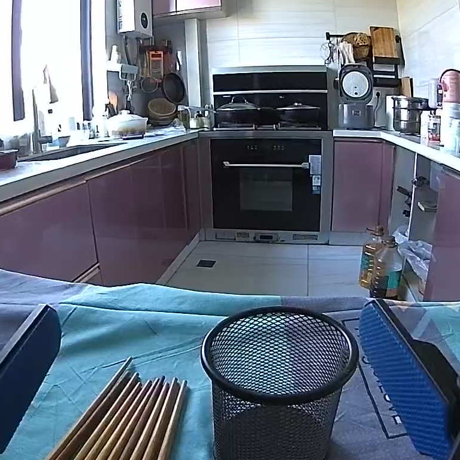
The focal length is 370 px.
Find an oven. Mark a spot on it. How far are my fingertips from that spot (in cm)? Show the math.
Where the fingertips would meet: at (211, 307), depth: about 12.9 cm
Oven: at (270, 181), depth: about 240.9 cm
Ahead = object depth - fingertip depth = 240.9 - 12.9 = 228.0 cm
Right of the fingertips: about 40.8 cm
Down from the fingertips: about -19.9 cm
Straight-line distance = sqrt(ahead^2 + right^2 + down^2) = sqrt(228.0^2 + 40.8^2 + (-19.9)^2) = 232.5 cm
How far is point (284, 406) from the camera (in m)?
0.158
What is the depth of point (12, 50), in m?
1.567
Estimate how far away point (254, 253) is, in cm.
236.1
